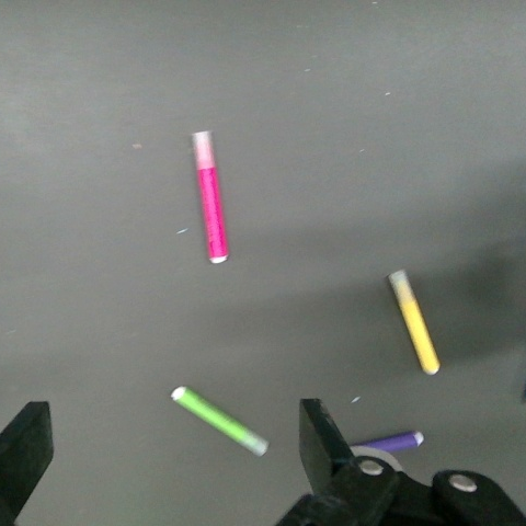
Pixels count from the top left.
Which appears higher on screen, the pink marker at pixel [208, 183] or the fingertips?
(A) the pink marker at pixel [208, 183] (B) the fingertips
A
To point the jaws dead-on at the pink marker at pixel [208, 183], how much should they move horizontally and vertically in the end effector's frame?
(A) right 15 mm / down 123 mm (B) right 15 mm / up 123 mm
B
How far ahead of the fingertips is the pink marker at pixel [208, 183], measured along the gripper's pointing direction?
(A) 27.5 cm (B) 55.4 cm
A
